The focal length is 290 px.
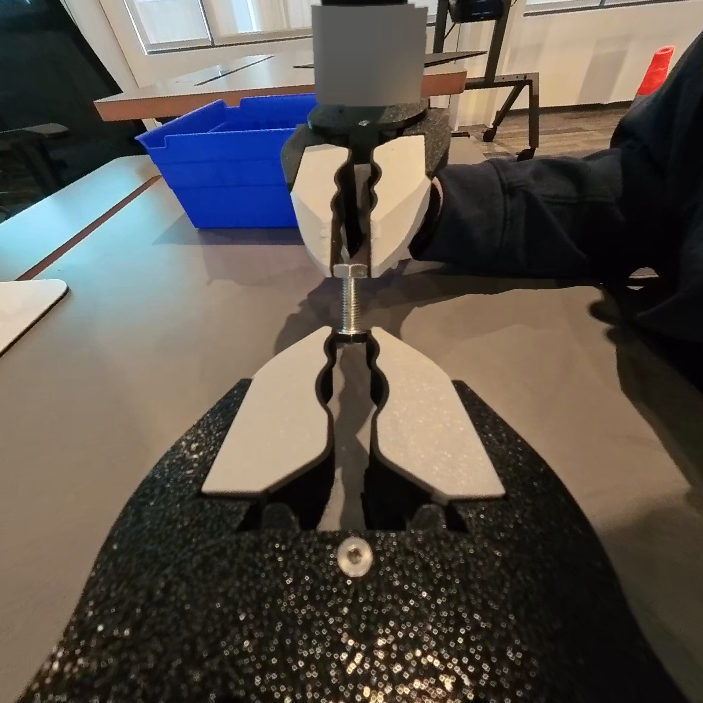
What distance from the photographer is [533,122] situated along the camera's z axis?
85.79 inches

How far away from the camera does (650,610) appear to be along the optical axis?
12.0 centimetres

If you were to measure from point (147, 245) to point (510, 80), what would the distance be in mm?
2929

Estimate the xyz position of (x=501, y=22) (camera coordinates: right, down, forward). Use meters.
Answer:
(0.987, -2.172, 1.945)

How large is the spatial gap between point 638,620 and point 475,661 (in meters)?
0.142

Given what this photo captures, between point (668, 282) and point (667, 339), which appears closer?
point (667, 339)

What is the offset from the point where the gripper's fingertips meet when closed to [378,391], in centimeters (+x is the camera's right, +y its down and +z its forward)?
(0.9, 2.3, -4.1)

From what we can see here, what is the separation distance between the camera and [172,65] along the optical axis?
3.024 m

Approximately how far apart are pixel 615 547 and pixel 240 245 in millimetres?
397

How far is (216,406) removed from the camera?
0.278 ft

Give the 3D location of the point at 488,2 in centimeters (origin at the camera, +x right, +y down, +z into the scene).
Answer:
(84.3, -214.9, 181.3)

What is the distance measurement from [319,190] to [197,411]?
158mm

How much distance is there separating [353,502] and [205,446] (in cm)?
10.5

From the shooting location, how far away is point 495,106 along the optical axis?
9.823 ft

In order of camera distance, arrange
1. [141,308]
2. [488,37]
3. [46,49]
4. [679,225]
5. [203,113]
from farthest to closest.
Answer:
[488,37]
[46,49]
[203,113]
[141,308]
[679,225]

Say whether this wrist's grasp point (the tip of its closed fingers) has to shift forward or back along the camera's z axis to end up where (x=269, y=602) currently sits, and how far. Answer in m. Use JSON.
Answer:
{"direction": "back", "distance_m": 0.100}

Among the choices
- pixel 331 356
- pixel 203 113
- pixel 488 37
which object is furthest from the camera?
pixel 488 37

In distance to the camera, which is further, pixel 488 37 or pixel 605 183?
pixel 488 37

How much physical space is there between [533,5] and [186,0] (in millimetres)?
3184

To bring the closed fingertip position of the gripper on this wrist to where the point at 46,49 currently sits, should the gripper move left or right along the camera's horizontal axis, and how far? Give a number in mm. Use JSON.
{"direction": "left", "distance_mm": 1002}

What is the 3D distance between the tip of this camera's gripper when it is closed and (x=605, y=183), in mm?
233

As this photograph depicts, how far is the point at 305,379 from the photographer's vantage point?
0.095 m

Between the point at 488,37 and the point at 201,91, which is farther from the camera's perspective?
the point at 488,37

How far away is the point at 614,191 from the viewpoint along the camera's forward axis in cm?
21.9

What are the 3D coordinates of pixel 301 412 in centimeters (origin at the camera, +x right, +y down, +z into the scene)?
(-1.4, 1.7, 8.3)

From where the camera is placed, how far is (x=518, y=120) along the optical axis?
3159mm

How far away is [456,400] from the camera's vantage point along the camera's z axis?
0.288ft
